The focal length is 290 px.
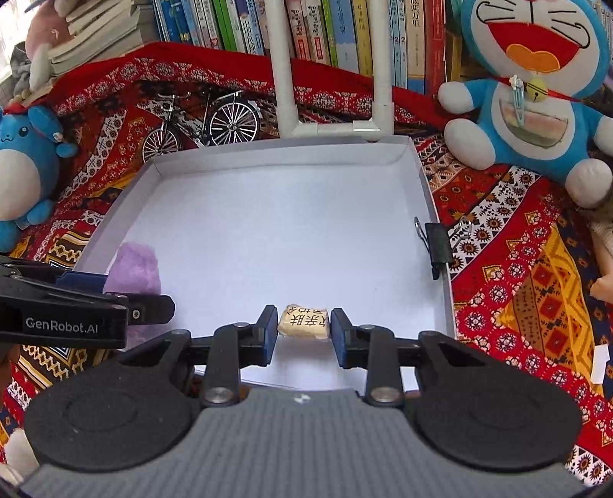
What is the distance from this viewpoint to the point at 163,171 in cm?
31.0

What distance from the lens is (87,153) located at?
14.31 inches

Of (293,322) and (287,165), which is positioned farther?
(287,165)

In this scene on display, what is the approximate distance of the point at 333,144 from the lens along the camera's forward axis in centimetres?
26.8

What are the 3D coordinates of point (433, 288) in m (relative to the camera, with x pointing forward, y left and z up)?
(0.171, -0.085, -0.029)

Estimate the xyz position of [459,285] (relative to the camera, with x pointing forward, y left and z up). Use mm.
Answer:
(180, -111, -29)

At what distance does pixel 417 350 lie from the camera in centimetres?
8.4

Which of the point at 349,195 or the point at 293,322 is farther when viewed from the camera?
the point at 349,195

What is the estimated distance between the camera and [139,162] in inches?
13.73

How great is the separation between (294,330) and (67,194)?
491mm

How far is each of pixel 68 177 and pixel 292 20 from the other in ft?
1.472

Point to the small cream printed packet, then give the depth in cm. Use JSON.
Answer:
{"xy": [304, 323], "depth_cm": 13.0}

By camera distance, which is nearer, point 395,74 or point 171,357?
point 171,357

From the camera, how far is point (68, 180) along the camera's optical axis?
37.4 cm

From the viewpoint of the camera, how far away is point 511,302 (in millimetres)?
164

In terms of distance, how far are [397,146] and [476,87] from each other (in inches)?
4.80

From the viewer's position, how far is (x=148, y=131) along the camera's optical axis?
0.328m

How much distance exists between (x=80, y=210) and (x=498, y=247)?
1.688 ft
